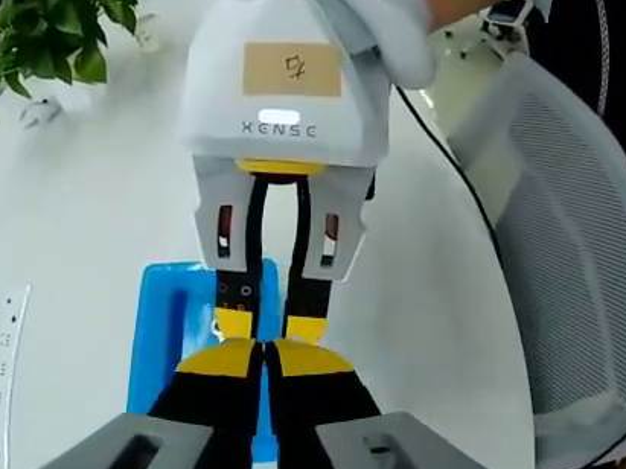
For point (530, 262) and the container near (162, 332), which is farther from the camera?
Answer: Point (530, 262).
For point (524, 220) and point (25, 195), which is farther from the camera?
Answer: Point (25, 195).
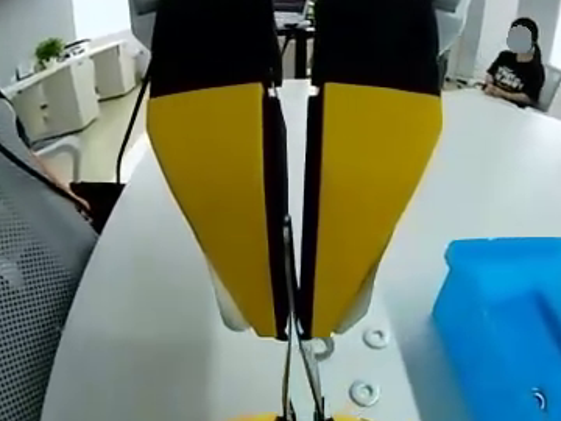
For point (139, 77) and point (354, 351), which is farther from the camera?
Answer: Point (139, 77).
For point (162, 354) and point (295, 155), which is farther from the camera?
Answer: Point (295, 155).
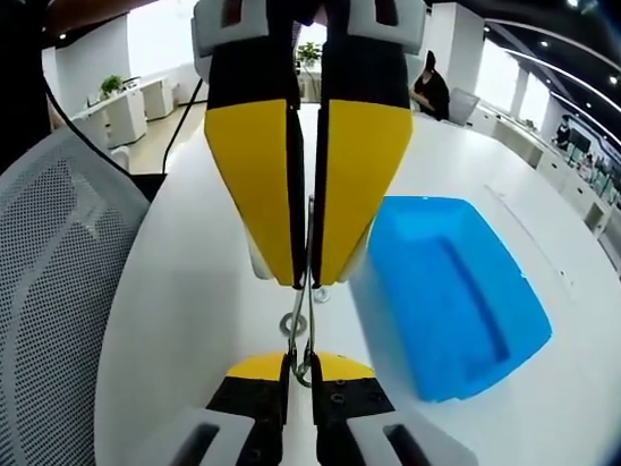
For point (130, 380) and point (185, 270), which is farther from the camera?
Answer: Point (185, 270).
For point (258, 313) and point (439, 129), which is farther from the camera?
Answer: Point (439, 129).
